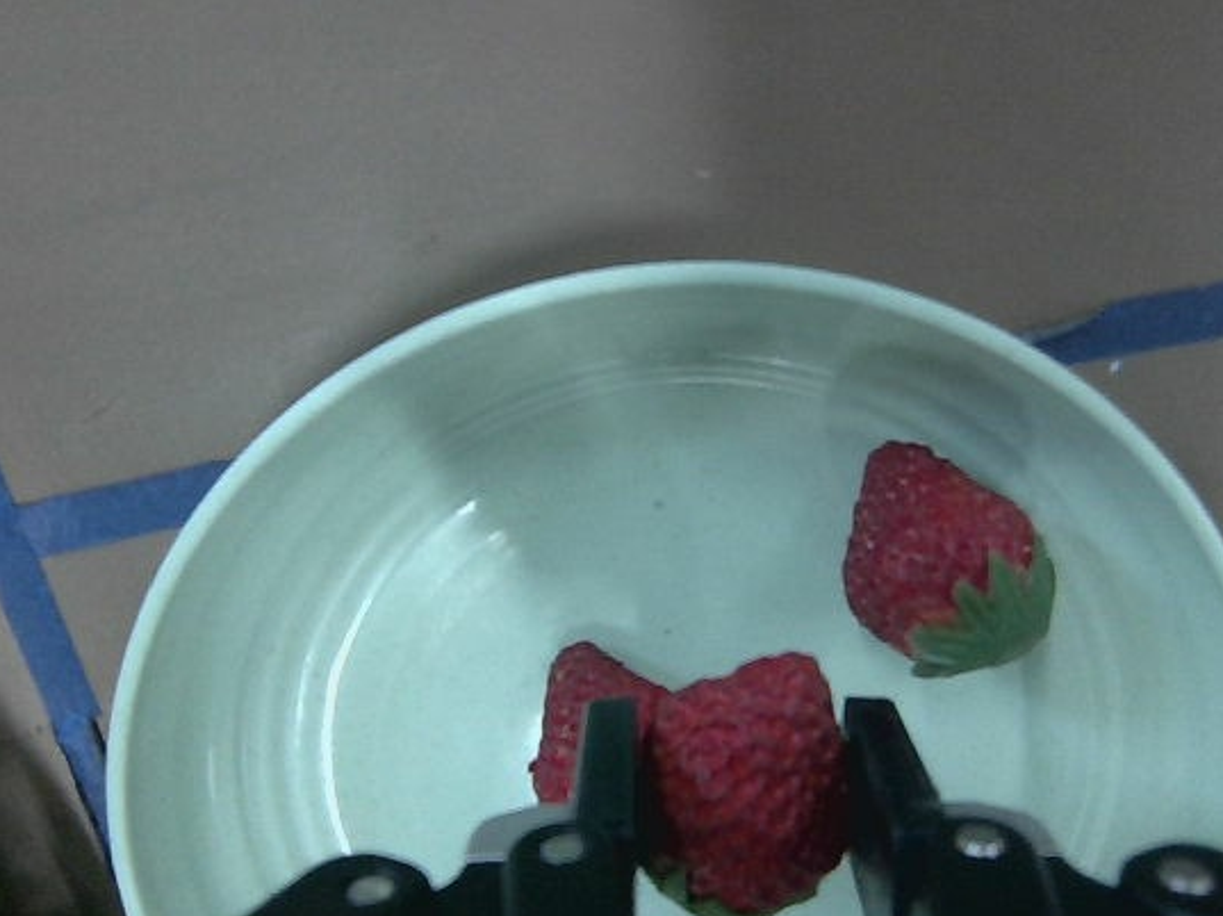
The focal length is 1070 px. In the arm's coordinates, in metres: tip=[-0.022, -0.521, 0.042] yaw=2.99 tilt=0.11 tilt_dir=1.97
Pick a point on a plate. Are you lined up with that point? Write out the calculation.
Plate: pixel (616, 454)
Going straight down, the gripper lands at: (744, 760)
Offset right in the picture ~ -0.018 m
Offset up in the picture ~ 0.039 m
Picture right, in the arm's axes = (cos(yaw), sin(yaw)) = (cos(2.99), sin(2.99)) = (-0.989, 0.151)
Picture up, in the arm's axes = (-sin(yaw), cos(yaw)) = (-0.151, -0.989)
Move = offset right * picture right + offset up * picture up = -0.018 * (-0.989, 0.151) + 0.039 * (-0.151, -0.989) = (0.012, -0.041) m
Goal = tip + move = (-0.022, -0.521) + (0.012, -0.041) = (-0.010, -0.562) m
Length of the move = sqrt(0.012**2 + (-0.041)**2) = 0.043 m
Lined up (within 0.02 m)? 0.043 >= 0.02, so no
